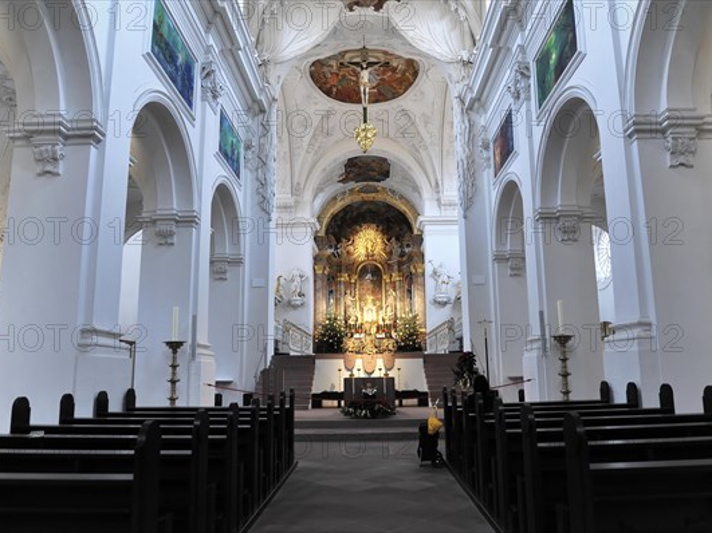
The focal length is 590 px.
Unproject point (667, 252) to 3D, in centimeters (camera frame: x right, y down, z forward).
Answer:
(307, -14, 577)

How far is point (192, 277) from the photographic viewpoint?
9.06 metres

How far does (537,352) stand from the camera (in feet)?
29.5

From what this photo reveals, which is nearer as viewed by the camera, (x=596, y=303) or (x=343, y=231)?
(x=596, y=303)

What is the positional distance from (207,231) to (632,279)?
656 centimetres

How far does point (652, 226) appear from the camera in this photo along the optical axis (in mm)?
5819

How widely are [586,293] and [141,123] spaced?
708 cm

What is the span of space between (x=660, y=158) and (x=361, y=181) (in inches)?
754

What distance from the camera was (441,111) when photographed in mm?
20261

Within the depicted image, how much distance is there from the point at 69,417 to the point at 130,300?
14942 millimetres

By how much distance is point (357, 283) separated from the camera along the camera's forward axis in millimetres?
27236

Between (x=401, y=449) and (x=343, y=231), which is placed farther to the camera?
(x=343, y=231)

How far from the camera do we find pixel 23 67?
5941 mm

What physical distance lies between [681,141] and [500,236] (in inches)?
262

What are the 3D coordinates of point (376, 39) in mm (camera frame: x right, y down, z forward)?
(557, -6266, 16244)

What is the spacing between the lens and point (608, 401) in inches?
248

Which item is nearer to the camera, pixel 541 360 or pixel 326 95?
pixel 541 360

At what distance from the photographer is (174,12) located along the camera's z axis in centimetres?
857

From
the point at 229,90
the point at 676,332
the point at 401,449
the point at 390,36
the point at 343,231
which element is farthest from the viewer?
the point at 343,231

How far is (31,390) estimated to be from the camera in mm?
5444

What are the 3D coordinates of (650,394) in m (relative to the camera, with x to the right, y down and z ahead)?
(2.79, 1.21, 5.54)

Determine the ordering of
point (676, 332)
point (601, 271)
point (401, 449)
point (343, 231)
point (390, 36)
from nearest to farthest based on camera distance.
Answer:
1. point (676, 332)
2. point (401, 449)
3. point (390, 36)
4. point (601, 271)
5. point (343, 231)

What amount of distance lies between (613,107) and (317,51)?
11237mm
